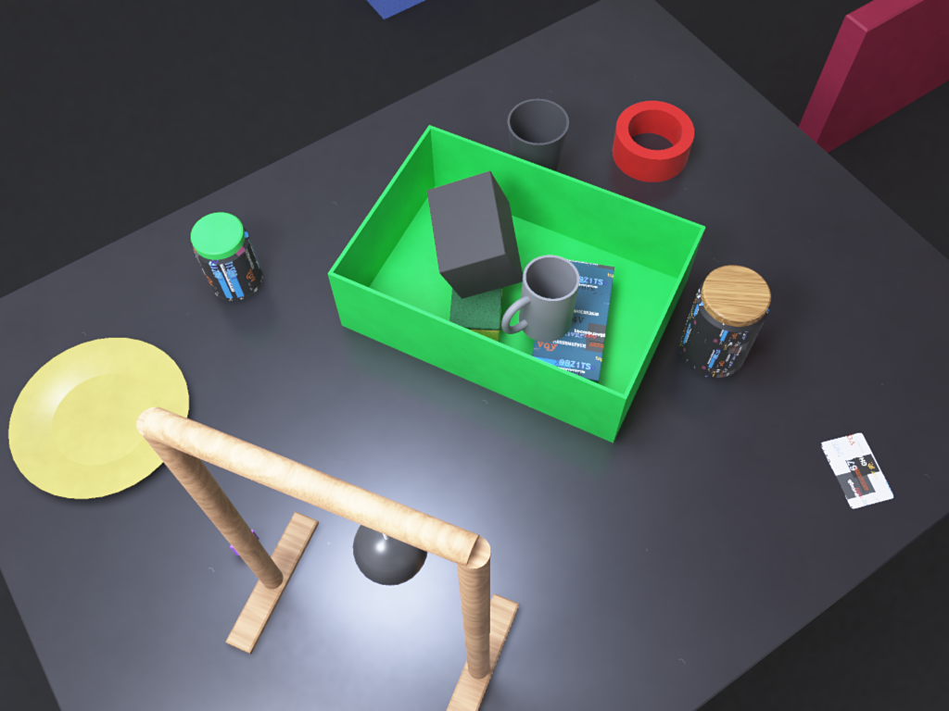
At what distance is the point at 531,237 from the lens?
1.257 metres

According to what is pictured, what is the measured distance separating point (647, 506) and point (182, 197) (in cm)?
155.3

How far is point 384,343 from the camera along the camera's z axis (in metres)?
1.181

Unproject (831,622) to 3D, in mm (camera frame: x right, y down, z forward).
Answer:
(662, 496, 1702)

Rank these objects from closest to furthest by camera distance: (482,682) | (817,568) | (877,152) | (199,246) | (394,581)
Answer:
(394,581), (482,682), (817,568), (199,246), (877,152)

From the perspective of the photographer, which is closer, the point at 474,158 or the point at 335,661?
the point at 335,661

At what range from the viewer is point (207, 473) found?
29.43 inches

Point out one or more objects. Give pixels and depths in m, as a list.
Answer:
- ball (385,557): 0.666 m

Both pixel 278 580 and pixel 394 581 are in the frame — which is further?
pixel 278 580

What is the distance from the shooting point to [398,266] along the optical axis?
123.7 cm

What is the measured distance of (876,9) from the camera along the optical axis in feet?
6.201

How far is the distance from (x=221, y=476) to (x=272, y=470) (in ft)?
1.649

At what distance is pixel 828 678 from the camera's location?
1655mm

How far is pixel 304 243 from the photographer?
4.140 feet

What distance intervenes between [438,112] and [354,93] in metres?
1.068

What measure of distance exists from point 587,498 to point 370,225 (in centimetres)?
42.6

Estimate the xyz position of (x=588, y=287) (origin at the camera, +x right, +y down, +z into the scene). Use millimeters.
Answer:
(145, -87, 1172)

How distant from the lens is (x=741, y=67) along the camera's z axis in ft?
7.838
